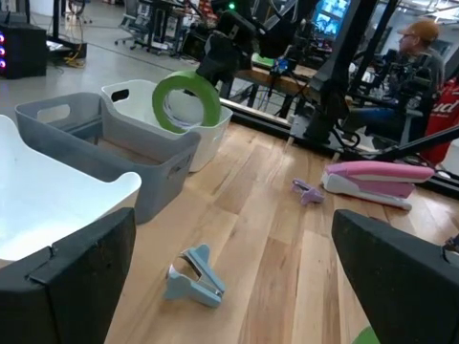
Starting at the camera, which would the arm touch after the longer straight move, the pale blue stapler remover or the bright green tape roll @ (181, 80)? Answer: the bright green tape roll
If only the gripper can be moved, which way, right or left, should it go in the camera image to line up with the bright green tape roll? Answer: left
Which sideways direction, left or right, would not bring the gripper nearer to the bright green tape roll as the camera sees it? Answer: right
